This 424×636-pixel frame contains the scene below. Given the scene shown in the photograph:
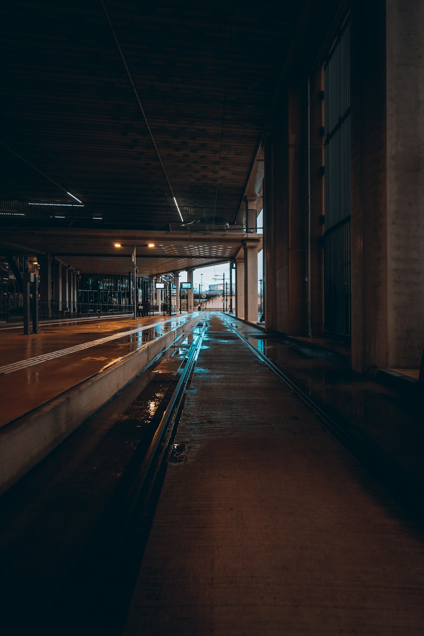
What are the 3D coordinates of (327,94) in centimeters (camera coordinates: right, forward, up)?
(445, 1348, 864)

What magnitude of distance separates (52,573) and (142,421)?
8.21 feet

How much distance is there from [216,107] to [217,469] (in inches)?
591

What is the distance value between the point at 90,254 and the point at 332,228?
28.8 meters

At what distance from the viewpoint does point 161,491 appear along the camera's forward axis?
2.60 meters

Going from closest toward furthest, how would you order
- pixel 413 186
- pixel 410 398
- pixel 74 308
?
pixel 410 398
pixel 413 186
pixel 74 308

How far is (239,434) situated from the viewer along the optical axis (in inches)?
147

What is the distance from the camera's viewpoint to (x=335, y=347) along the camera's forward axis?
33.7 feet

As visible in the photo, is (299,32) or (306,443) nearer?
(306,443)

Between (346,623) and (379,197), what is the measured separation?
638 cm

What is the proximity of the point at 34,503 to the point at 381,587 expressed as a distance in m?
2.22

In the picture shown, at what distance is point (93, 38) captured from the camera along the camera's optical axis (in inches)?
414

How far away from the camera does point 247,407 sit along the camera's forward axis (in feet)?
15.6

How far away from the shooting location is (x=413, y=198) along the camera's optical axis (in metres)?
6.11

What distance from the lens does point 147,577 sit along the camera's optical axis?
5.77 ft

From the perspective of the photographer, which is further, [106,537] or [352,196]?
[352,196]

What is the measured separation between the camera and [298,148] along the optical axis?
45.4 ft

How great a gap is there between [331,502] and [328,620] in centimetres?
100

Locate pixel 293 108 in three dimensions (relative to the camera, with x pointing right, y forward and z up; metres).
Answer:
(3.20, 13.70, 8.23)

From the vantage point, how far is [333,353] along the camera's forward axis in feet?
30.6

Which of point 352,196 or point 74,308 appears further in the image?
point 74,308

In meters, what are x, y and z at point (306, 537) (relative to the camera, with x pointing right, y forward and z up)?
(0.57, 2.09, -1.31)

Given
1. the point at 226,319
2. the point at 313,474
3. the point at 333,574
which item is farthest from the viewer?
the point at 226,319
